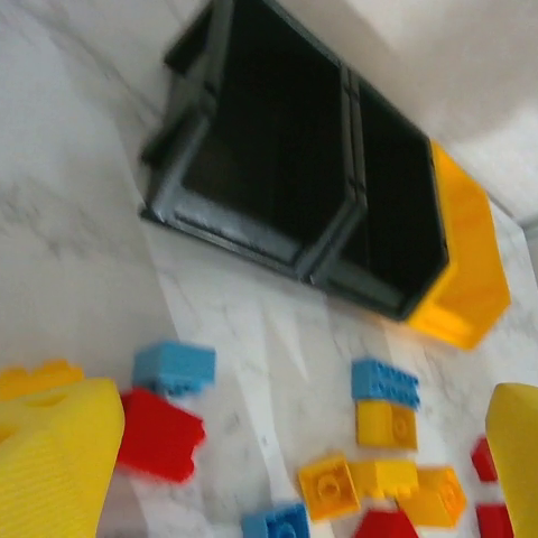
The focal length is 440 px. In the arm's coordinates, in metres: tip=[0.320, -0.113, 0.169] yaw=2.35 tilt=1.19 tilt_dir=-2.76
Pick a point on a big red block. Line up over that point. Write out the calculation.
Big red block: at (163, 436)
Spot straight below the gripper: (56, 453)
Gap right in the picture ~ 0.034 m
Gap up in the picture ~ 0.009 m
Picture right, in the arm's axes = (cos(yaw), sin(yaw)) = (cos(2.35), sin(2.35)) = (-0.703, 0.711)
Picture up, in the arm's axes = (-sin(yaw), cos(yaw)) = (-0.711, -0.703)
Move = gap right * picture right + gap up * picture up = 0.034 * (-0.703, 0.711) + 0.009 * (-0.711, -0.703) = (-0.030, 0.018) m
Target = tip + move = (0.320, -0.113) + (-0.030, 0.018) = (0.290, -0.095) m
Length of the move = sqrt((-0.030)**2 + 0.018**2) = 0.035 m
Lined up before the move (within 0.02 m)? 0.035 >= 0.02, so no
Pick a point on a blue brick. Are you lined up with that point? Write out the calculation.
Blue brick: at (283, 521)
Spot straight below the gripper: (56, 453)
Gap right in the picture ~ 0.121 m
Gap up in the picture ~ -0.025 m
Picture right, in the arm's axes = (cos(yaw), sin(yaw)) = (cos(2.35), sin(2.35)) = (-0.703, 0.711)
Picture up, in the arm's axes = (-sin(yaw), cos(yaw)) = (-0.711, -0.703)
Move = gap right * picture right + gap up * picture up = 0.121 * (-0.703, 0.711) + (-0.025) * (-0.711, -0.703) = (-0.067, 0.104) m
Target = tip + move = (0.320, -0.113) + (-0.067, 0.104) = (0.253, -0.009) m
Length of the move = sqrt((-0.067)**2 + 0.104**2) = 0.124 m
Lined up (within 0.02 m)? 0.124 >= 0.02, so no
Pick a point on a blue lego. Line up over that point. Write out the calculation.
Blue lego: at (377, 380)
Spot straight below the gripper: (56, 453)
Gap right in the picture ~ 0.211 m
Gap up in the picture ~ 0.071 m
Picture right, in the arm's axes = (cos(yaw), sin(yaw)) = (cos(2.35), sin(2.35)) = (-0.703, 0.711)
Picture up, in the arm's axes = (-sin(yaw), cos(yaw)) = (-0.711, -0.703)
Move = gap right * picture right + gap up * picture up = 0.211 * (-0.703, 0.711) + 0.071 * (-0.711, -0.703) = (-0.199, 0.100) m
Target = tip + move = (0.320, -0.113) + (-0.199, 0.100) = (0.121, -0.013) m
Length of the move = sqrt((-0.199)**2 + 0.100**2) = 0.223 m
Lined up before the move (within 0.02 m)? 0.223 >= 0.02, so no
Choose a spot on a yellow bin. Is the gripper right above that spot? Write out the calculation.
Yellow bin: at (470, 296)
Spot straight below the gripper: (56, 453)
Gap right in the picture ~ 0.354 m
Gap up in the picture ~ 0.185 m
Picture right, in the arm's axes = (cos(yaw), sin(yaw)) = (cos(2.35), sin(2.35)) = (-0.703, 0.711)
Picture up, in the arm's axes = (-sin(yaw), cos(yaw)) = (-0.711, -0.703)
Move = gap right * picture right + gap up * picture up = 0.354 * (-0.703, 0.711) + 0.185 * (-0.711, -0.703) = (-0.380, 0.122) m
Target = tip + move = (0.320, -0.113) + (-0.380, 0.122) = (-0.060, 0.009) m
Length of the move = sqrt((-0.380)**2 + 0.122**2) = 0.399 m
Lined up (within 0.02 m)? 0.399 >= 0.02, so no
